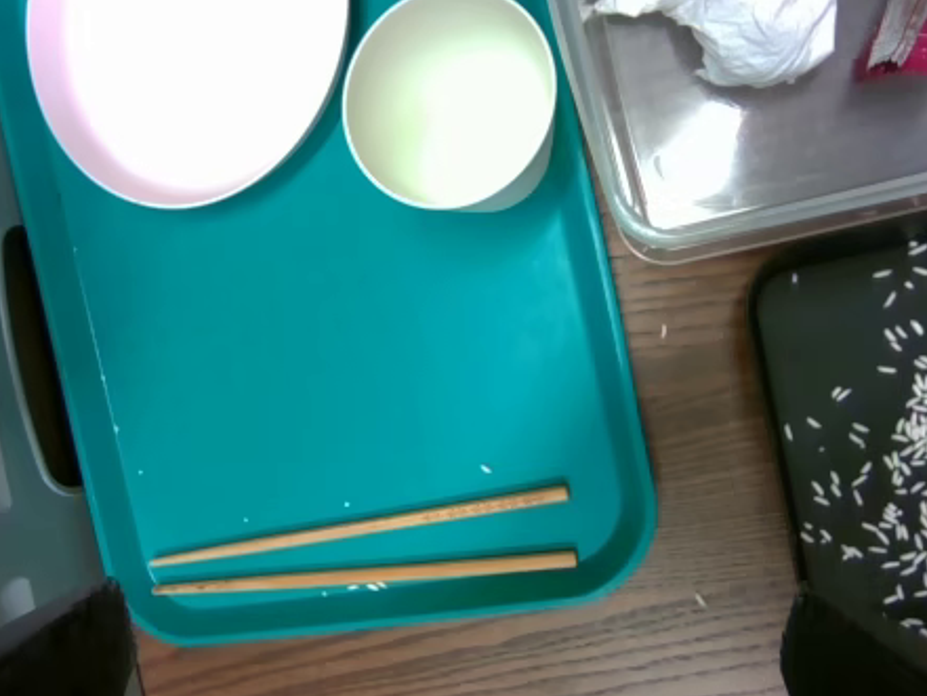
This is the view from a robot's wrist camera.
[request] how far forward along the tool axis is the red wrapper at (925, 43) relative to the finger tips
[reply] around 0.183 m
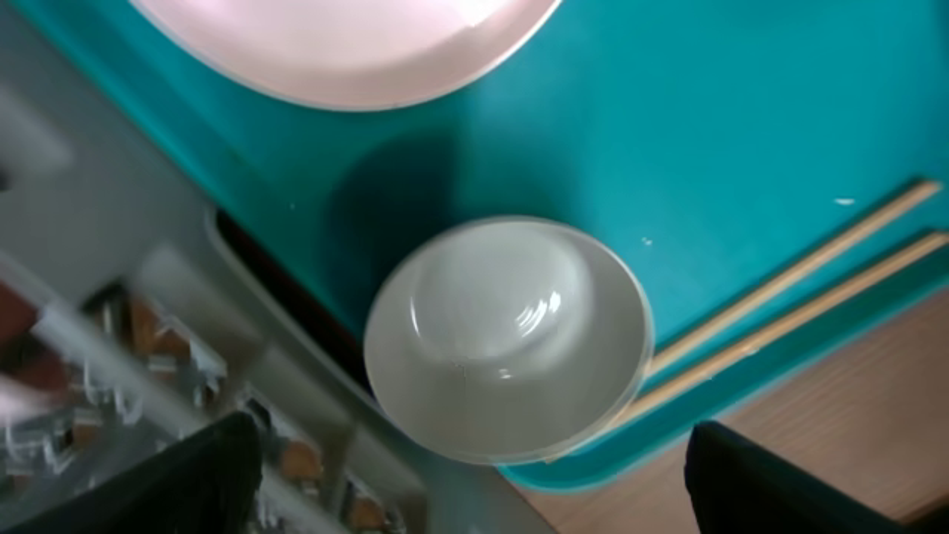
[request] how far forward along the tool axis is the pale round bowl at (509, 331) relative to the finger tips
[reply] around 0.138 m
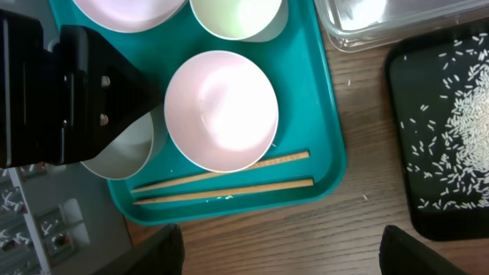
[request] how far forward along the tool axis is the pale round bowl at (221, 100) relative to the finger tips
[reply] around 0.236 m
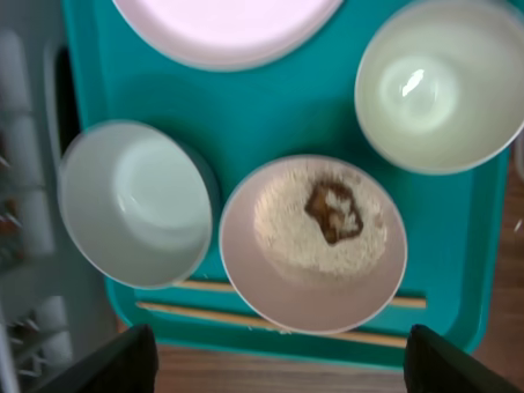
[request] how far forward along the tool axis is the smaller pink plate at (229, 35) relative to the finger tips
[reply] around 0.213 m
